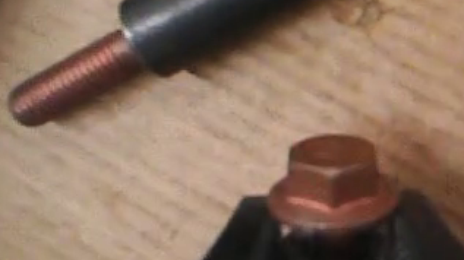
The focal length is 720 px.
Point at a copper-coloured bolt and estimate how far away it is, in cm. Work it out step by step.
Location: (335, 190)
Endpoints: (277, 183), (391, 183)
Span in pixels = 391 - 277 = 114 px
True span ≈ 1.8 cm
Distance from the camera = focal length · true span / span in pixels = 720 · 1.8 / 114 = 11.4 cm
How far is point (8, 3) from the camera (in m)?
0.16
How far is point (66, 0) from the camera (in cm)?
15.7
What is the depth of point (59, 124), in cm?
15.5
